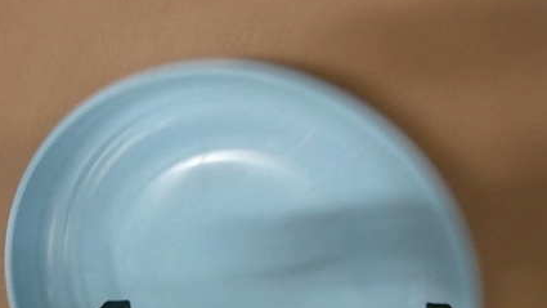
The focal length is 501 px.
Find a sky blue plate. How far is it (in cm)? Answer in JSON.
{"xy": [254, 175], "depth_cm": 21.1}
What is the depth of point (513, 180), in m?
0.20
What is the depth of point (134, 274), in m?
0.23
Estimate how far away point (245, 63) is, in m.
0.21
